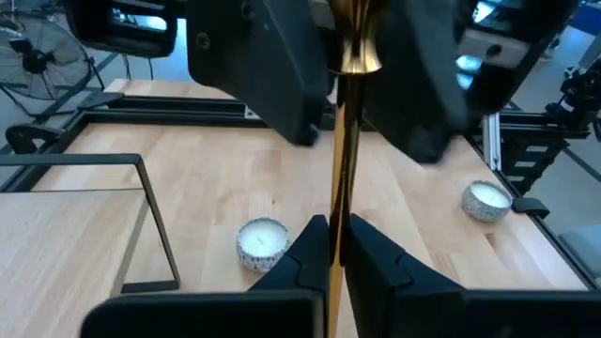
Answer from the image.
Point (100,58) from point (466,218), distance?
Options: 324.4cm | 459.9cm

324.4cm

Need to know if point (100,58) is further from the camera than point (429,67).
Options: Yes | No

Yes

At what distance from the camera does point (185,221) appear?
Options: 40.1cm | 25.2cm

40.1cm

How far away does point (466,218) sit from the point where this was shot?
Options: 45.2cm | 25.3cm | 14.2cm

45.2cm

point (300,154) further from lens than point (280,84)
Options: No | Yes

Yes

What is the depth value of point (87,84)?
Options: 1351.4cm | 224.8cm | 743.2cm | 408.7cm

224.8cm

Using depth, how far is point (300,154) from point (185,221)?
Options: 94.0cm | 22.2cm | 45.6cm

22.2cm

What's the straight distance from point (429,67) over to point (280,84)?
Options: 5.0cm | 3.1cm

3.1cm

